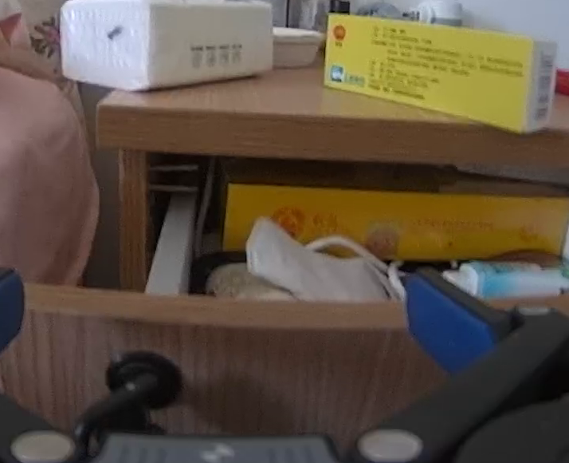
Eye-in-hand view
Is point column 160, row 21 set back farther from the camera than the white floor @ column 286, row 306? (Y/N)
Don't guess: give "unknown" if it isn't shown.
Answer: unknown
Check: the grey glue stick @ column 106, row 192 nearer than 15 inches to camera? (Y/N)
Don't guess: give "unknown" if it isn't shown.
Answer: unknown
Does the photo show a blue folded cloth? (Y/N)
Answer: N
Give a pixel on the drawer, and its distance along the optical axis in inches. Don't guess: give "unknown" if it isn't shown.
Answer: column 386, row 356, 7.2 inches
